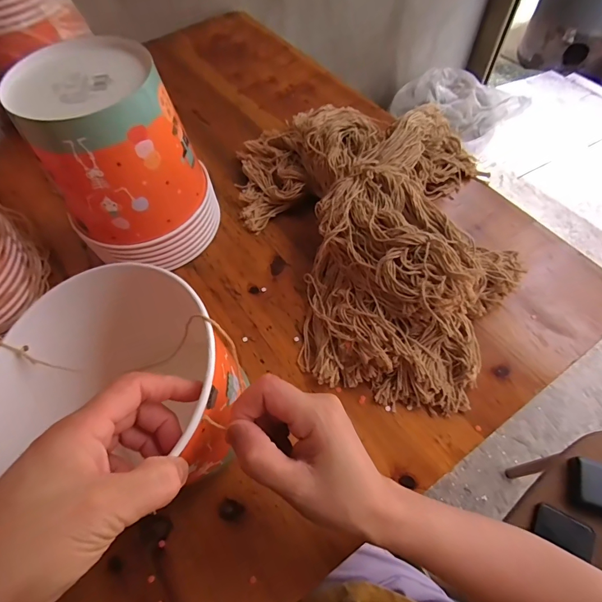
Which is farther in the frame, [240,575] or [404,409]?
[404,409]

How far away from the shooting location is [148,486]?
0.170m

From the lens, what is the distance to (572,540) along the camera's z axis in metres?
0.520

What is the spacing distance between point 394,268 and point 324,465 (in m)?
0.209

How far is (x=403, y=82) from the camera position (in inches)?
47.19

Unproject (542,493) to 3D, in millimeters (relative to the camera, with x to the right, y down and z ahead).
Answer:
(373, 298, 559)

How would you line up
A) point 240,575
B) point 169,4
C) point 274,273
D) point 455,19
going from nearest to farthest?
point 240,575, point 274,273, point 169,4, point 455,19

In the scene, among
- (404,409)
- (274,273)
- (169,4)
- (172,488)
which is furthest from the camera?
(169,4)

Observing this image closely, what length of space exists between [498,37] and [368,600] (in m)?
1.483

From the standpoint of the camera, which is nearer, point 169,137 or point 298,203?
point 169,137

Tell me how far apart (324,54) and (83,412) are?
106.3 cm

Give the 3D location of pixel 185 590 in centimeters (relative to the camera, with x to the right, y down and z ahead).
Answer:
(-9.4, 23.7, 29.1)

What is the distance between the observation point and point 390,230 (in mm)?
378

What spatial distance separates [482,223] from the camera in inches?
18.78

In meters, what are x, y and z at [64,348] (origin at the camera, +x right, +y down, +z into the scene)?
(-0.181, 0.037, 0.282)

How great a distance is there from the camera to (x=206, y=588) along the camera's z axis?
29.2 cm

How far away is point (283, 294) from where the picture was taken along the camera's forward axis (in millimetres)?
428

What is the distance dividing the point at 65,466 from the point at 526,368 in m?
0.393

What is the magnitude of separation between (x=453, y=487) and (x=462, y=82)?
1.088 m

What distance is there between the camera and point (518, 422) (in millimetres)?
1013

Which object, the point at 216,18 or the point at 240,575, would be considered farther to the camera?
the point at 216,18

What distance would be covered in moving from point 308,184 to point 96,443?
39.9 centimetres

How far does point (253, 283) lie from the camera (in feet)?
1.433
